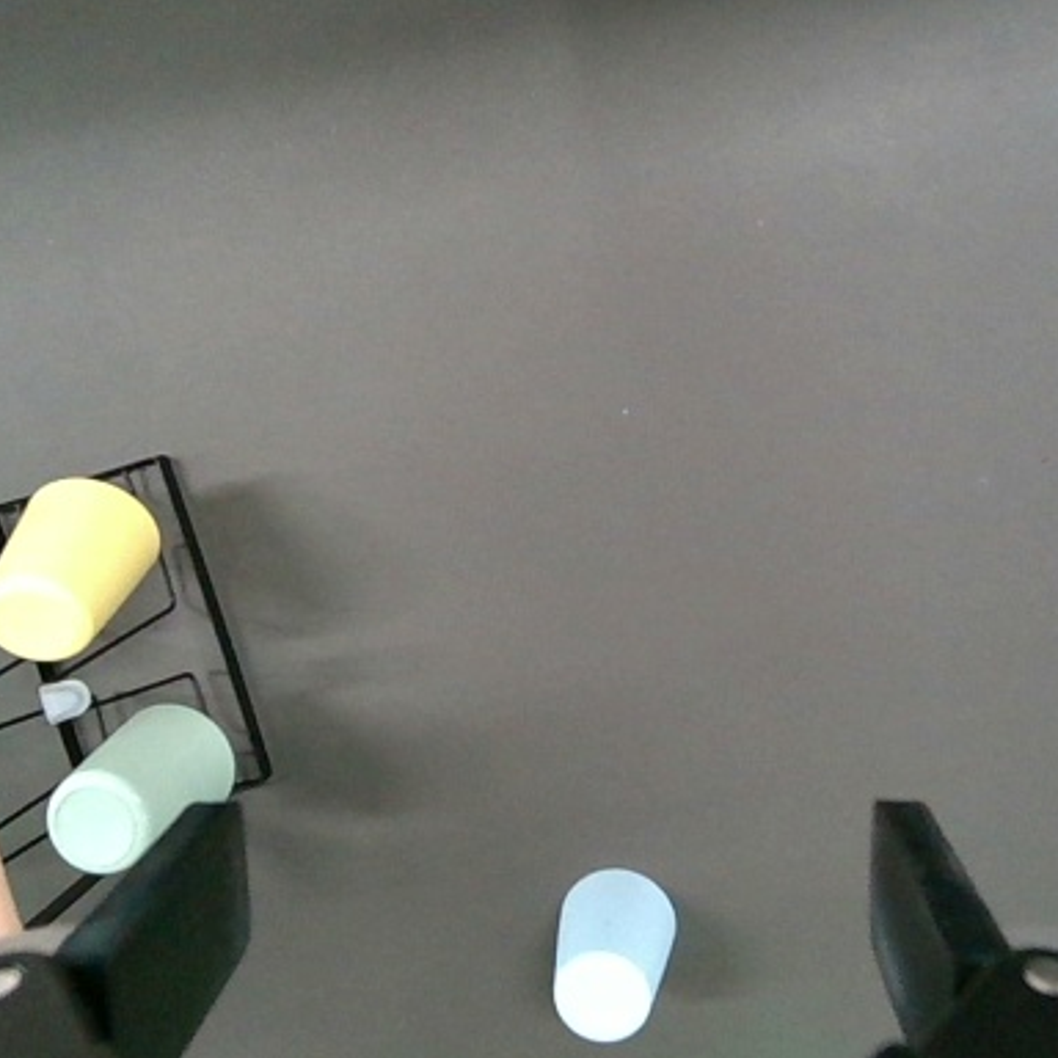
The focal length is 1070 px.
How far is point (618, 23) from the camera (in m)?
0.627
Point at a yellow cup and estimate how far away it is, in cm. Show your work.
Pixel: (84, 544)
Edges: (23, 656), (116, 487)
Apparent size = √((116 − 23)² + (656 − 487)²) = 193 px
Physical size ≈ 10.4 cm
Distance from the camera = focal length × physical size / apparent size = 1070 × 10.4 / 193 = 57.7 cm
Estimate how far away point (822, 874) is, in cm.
68.3
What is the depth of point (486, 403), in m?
0.666
